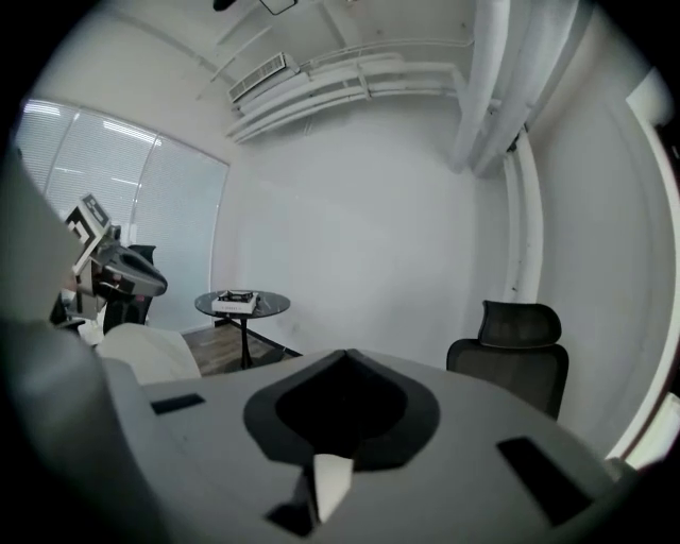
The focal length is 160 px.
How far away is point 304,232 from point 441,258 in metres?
1.291

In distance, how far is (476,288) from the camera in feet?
3.351

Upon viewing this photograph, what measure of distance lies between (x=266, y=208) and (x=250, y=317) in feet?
4.785

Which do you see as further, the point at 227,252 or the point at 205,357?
the point at 227,252

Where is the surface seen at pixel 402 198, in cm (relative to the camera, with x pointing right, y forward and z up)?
(48.2, 124.5, 60.7)

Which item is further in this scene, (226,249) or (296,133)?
(226,249)

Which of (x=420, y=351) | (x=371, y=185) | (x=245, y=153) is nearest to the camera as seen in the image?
(x=420, y=351)

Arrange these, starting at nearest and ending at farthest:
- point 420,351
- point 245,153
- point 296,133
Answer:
point 420,351
point 296,133
point 245,153

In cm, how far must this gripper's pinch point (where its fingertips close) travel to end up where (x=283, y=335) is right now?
187.5

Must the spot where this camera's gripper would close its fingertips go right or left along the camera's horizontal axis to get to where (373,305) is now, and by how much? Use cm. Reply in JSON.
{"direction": "right", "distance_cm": 24.7}

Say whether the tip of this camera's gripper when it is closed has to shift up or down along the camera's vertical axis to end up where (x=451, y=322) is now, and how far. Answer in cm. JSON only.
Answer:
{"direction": "down", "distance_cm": 35.7}

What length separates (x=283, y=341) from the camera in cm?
170.0

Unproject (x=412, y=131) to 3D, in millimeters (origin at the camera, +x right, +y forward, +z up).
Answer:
(651, 1185, 1336)

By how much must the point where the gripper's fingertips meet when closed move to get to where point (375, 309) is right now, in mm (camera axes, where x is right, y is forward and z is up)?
(264, 1207, -282)

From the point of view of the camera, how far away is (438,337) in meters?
1.116

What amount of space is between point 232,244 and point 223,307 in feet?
5.341

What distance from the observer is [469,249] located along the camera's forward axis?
105.0 centimetres

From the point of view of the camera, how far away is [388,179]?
1.285 m

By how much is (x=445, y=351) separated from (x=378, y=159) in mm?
1774

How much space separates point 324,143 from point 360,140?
1.434 ft

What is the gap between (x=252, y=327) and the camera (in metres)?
1.916

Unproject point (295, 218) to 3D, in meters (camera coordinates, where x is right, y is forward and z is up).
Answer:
(-0.530, 1.645, 0.559)

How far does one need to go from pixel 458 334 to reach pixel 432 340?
0.688ft

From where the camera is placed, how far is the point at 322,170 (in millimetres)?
1536

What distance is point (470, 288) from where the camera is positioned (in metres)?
1.041

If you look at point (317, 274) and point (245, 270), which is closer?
point (317, 274)

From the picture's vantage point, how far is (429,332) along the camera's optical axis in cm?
114.4
